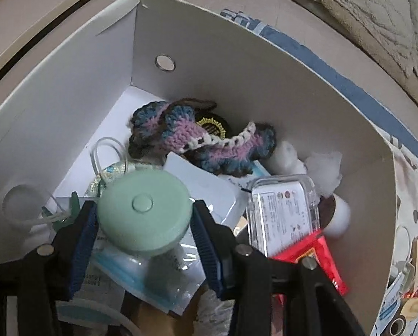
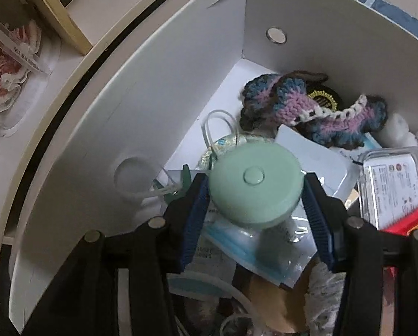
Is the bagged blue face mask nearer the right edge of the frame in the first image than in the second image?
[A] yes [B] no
[B] no
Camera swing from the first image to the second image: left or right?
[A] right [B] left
[B] left
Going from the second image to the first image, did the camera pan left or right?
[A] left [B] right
[B] right
